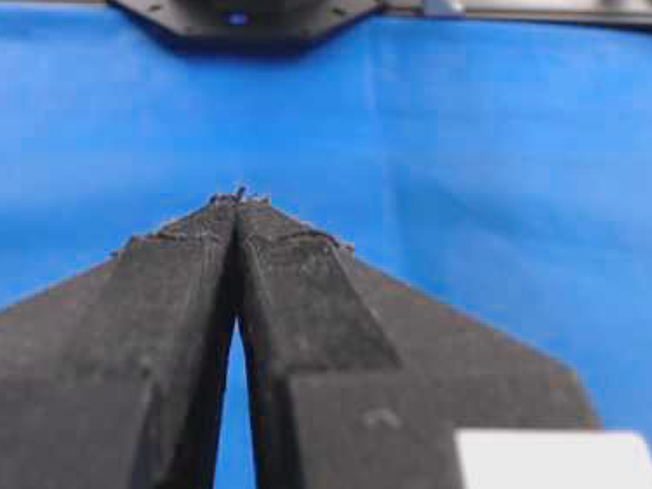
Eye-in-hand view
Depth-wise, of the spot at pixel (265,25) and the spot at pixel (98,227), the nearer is the spot at pixel (98,227).
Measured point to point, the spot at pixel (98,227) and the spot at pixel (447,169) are 200 mm apart.
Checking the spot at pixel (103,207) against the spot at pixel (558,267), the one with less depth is the spot at pixel (558,267).
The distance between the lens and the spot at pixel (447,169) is 626 mm.
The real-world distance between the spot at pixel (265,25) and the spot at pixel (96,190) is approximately 180 mm.
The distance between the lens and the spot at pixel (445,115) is 655 mm.
